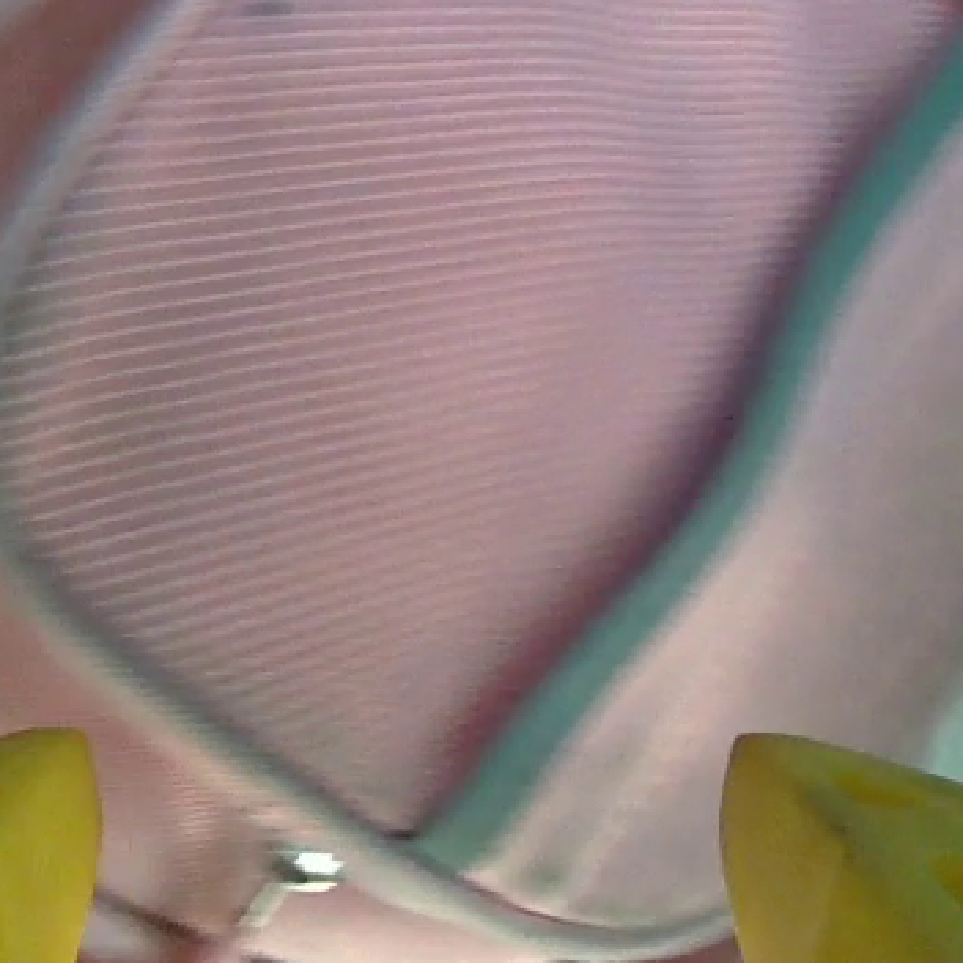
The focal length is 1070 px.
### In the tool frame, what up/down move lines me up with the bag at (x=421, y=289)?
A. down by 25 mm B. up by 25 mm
B

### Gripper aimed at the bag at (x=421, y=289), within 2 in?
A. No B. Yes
B

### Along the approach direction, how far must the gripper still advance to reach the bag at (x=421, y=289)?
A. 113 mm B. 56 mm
B

